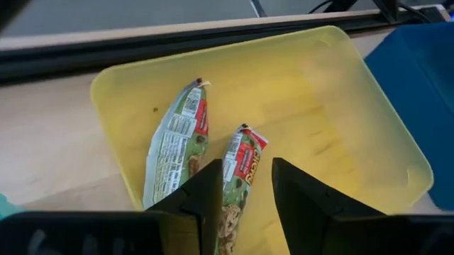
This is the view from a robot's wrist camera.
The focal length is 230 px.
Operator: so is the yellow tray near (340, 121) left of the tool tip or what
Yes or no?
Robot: No.
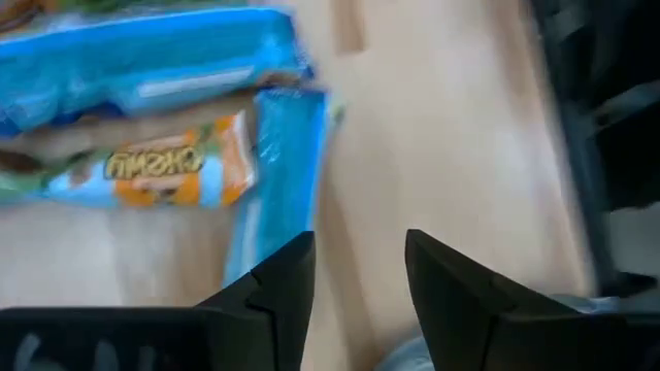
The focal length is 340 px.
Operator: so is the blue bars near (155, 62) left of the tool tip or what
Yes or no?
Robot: Yes.
